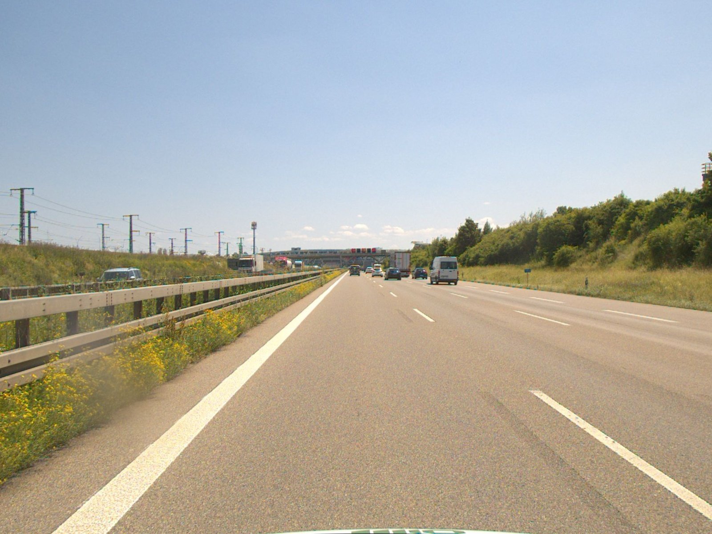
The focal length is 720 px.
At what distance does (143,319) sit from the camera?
11212 millimetres

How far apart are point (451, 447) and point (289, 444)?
1405 millimetres

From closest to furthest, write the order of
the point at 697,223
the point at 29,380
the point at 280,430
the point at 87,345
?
the point at 29,380 < the point at 280,430 < the point at 87,345 < the point at 697,223

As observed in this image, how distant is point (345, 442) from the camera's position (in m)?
6.33

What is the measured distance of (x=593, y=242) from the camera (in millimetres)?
78215

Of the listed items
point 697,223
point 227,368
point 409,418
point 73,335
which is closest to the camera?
point 409,418

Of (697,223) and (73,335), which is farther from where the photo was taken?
(697,223)

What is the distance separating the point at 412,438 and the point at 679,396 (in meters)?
4.06

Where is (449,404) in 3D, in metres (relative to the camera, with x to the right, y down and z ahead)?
(1.06, 1.49, 8.16)

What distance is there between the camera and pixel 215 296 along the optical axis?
1744cm

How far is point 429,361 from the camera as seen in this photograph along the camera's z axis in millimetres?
11946

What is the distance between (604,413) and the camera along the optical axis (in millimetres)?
7683

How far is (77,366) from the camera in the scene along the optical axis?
7193 millimetres

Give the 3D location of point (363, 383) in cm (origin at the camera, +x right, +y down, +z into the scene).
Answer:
(10, 149, 961)

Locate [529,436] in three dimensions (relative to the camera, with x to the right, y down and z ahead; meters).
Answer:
(1.61, 1.50, 6.64)

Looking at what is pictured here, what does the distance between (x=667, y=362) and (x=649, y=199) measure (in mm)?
63995

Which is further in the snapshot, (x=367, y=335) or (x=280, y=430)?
(x=367, y=335)

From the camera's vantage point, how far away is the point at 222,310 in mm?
14575

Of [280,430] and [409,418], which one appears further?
[409,418]

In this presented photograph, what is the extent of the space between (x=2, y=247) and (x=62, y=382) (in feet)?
211

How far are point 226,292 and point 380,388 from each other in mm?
10998

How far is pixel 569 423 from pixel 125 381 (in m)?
4.42

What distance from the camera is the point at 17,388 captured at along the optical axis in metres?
6.32
